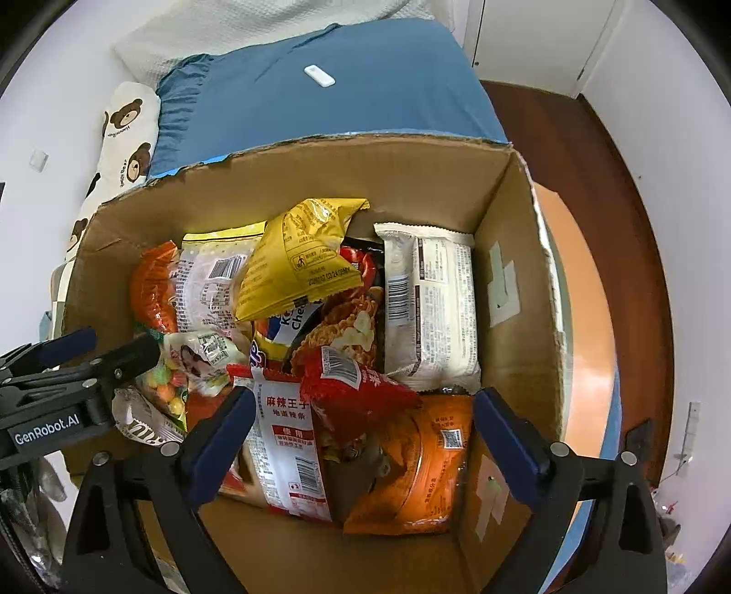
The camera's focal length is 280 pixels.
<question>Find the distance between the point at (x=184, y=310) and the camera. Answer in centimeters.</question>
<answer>18.7cm</answer>
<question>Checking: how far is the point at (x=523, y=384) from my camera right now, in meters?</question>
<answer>0.117m</answer>
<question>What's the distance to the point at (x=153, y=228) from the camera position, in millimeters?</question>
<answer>196mm</answer>
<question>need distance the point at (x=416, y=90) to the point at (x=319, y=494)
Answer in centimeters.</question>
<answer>89.6cm</answer>
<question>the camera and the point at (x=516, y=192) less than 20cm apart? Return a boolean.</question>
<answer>true</answer>
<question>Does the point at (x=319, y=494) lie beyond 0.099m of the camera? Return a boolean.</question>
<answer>true</answer>
